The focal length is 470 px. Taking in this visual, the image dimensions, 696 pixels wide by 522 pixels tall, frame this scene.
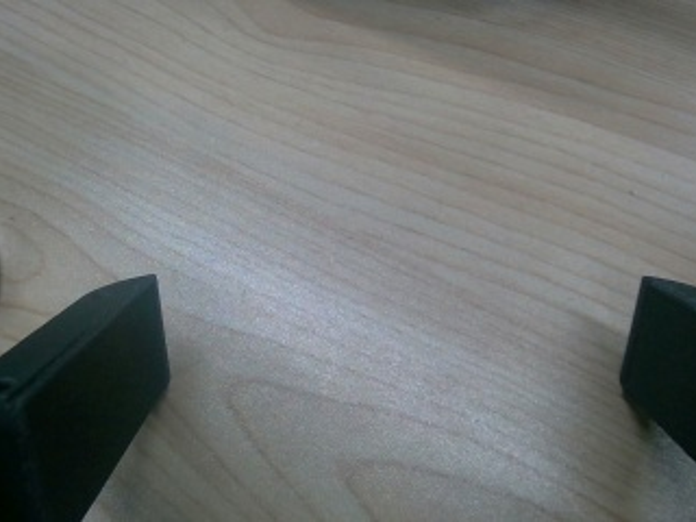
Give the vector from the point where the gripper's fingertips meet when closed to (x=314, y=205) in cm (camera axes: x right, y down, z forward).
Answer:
(-1.8, -2.1, 1.0)

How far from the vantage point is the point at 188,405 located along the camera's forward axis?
0.100 metres

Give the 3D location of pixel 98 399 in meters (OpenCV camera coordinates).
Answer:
(-0.034, 0.019, 0.064)

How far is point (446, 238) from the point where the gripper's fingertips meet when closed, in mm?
19

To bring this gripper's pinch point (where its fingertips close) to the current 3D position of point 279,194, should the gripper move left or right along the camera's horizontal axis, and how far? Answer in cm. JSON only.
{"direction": "left", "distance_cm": 2.8}

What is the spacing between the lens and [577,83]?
13.8 cm

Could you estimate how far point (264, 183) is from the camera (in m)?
0.125

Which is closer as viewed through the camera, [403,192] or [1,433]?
[1,433]

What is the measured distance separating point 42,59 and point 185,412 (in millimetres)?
126

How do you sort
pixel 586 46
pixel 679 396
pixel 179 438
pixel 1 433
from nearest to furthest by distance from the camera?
1. pixel 1 433
2. pixel 679 396
3. pixel 179 438
4. pixel 586 46

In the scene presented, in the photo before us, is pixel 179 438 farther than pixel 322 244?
No

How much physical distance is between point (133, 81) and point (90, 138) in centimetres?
2.3

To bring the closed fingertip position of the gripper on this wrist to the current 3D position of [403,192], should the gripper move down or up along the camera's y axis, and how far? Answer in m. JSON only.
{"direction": "up", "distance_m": 0.024}

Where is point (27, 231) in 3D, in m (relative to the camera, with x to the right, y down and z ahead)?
(-0.083, -0.008, 0.122)

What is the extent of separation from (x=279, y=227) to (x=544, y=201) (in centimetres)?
6.8

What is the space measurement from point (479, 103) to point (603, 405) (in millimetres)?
86

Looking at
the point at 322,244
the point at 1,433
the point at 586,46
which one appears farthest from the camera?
the point at 586,46

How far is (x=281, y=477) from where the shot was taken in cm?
9.3

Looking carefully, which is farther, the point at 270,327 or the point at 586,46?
the point at 586,46

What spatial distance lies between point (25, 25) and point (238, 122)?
3.50 inches

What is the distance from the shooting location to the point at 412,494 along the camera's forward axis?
0.091 m

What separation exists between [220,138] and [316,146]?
0.090ft

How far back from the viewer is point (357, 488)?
92 millimetres

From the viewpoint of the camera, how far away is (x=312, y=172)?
0.127 meters

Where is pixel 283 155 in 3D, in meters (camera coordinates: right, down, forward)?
(-0.017, -0.029, 0.129)

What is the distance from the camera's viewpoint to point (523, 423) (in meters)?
0.096

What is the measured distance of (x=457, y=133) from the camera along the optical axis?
0.429 ft
